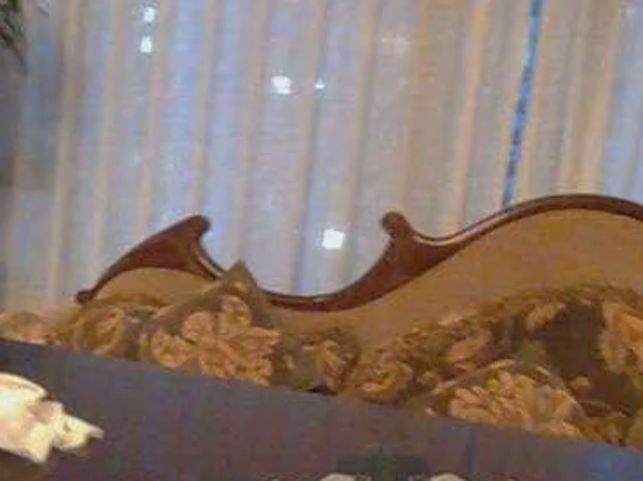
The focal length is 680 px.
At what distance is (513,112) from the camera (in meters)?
2.399

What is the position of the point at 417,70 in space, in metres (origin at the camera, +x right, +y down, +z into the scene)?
(0.347, -0.601, 2.480)

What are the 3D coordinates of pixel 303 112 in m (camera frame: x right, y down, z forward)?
(-0.064, -0.472, 2.590)

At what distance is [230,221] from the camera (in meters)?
2.661

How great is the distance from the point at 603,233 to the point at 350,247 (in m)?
1.060

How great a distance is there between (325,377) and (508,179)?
3.780 ft

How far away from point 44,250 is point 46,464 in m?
2.559

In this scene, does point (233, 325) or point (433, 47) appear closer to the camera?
point (233, 325)

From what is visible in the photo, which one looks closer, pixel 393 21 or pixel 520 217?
pixel 520 217

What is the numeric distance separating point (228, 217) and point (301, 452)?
225.0 centimetres

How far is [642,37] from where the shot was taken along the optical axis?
231.8 centimetres

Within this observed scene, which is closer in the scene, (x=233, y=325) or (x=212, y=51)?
(x=233, y=325)

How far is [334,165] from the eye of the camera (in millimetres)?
2575

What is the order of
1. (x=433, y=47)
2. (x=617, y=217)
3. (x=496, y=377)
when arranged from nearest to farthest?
(x=496, y=377) < (x=617, y=217) < (x=433, y=47)

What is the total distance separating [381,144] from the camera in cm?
252.9

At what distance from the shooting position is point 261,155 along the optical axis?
263.1cm

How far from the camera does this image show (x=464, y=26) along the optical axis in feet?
7.967

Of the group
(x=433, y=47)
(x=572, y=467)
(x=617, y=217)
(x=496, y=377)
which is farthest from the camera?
(x=433, y=47)

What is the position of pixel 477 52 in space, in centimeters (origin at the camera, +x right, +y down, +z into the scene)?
(54.5, -65.0, 242.3)

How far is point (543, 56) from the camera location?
2.383 meters

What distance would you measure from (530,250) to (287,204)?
1121 millimetres

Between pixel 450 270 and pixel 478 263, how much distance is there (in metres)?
0.076

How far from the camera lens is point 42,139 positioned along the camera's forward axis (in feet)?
9.079
